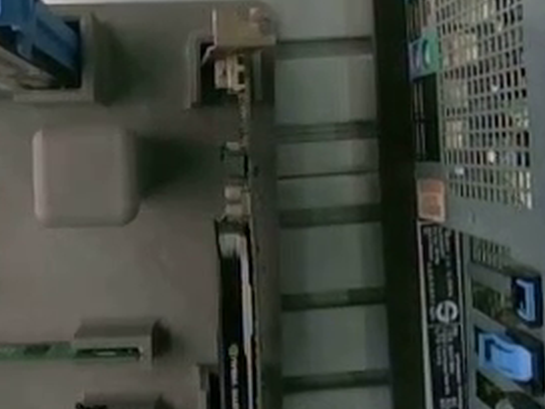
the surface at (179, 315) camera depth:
37.3cm.
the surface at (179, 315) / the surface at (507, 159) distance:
18.0cm.
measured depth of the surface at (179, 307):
37.3cm.
